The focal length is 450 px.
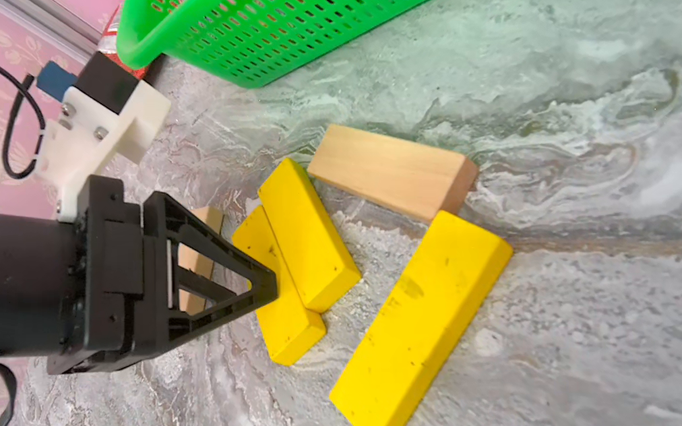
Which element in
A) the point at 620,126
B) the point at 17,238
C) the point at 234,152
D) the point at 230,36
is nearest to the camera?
the point at 17,238

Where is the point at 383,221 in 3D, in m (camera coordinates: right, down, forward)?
(0.019, 0.005, 0.236)

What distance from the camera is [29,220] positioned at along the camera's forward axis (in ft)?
0.568

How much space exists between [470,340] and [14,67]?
0.678 metres

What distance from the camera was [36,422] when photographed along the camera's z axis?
1.346ft

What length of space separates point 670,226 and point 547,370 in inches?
2.23

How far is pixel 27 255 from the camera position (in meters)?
0.160

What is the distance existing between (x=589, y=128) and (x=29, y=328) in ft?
0.745

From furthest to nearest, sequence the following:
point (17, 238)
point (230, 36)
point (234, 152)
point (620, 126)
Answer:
point (234, 152) > point (230, 36) > point (620, 126) > point (17, 238)

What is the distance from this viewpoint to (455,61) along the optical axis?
9.70 inches

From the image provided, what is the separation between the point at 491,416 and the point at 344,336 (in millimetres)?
75

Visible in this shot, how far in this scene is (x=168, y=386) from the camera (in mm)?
293

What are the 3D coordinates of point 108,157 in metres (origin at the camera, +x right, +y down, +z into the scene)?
(-0.113, -0.025, 0.206)

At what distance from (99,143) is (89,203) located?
2.06 inches

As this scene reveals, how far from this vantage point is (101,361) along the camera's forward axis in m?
0.170

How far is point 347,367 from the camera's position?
0.648ft

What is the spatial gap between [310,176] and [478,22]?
0.370 ft

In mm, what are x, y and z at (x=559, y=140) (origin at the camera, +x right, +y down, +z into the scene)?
(82, -25, 198)

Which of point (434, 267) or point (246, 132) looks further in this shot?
point (246, 132)

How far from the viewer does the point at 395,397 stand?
0.588 ft

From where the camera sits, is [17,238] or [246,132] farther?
[246,132]

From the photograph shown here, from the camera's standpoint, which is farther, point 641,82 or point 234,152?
point 234,152

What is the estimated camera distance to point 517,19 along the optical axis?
23.3 cm
